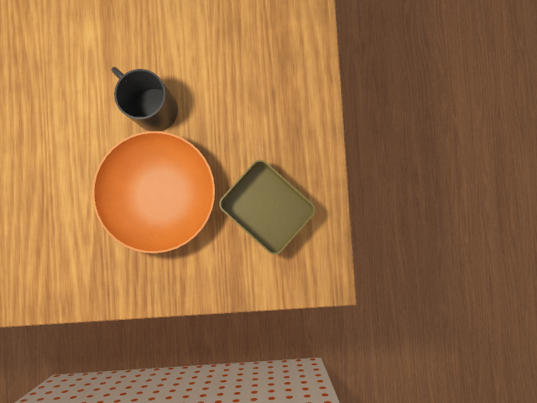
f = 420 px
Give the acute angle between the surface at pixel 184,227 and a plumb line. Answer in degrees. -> About 50°
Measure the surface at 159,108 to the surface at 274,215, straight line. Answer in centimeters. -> About 25 cm
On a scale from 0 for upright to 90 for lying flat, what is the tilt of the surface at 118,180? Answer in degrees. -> About 51°
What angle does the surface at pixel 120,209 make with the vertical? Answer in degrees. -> About 52°
